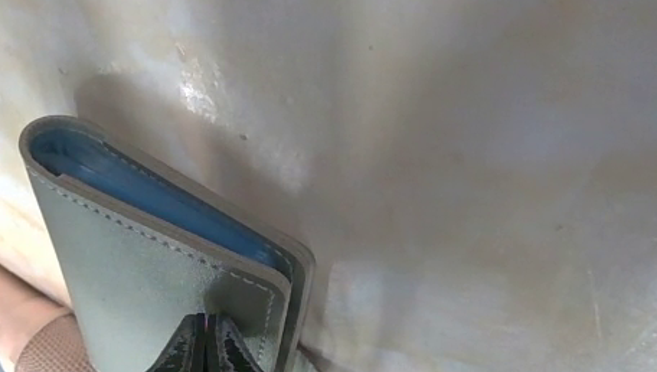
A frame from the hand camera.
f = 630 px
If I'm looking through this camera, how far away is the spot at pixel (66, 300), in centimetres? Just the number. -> 25.5
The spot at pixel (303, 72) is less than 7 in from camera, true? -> yes
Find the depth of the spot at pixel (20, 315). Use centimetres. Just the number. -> 26.3
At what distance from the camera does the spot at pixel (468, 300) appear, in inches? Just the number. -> 4.4
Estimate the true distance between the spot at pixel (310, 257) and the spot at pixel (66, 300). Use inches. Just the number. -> 6.7
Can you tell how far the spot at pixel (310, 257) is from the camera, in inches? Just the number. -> 5.1
